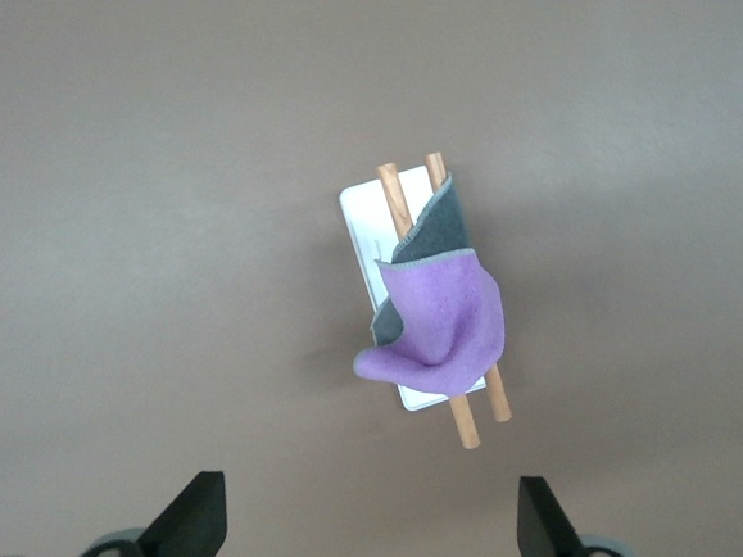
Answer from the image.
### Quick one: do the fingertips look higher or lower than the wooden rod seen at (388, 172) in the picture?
In the picture, the fingertips appear lower than the wooden rod seen at (388, 172).

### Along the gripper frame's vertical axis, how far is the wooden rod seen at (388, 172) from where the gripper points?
The gripper's vertical error to the wooden rod seen at (388, 172), expressed in its own frame, is 5.9in up.

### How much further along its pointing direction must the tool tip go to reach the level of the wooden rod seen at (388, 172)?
The fingertips would draw level with the wooden rod seen at (388, 172) after a forward move of 8.9in.

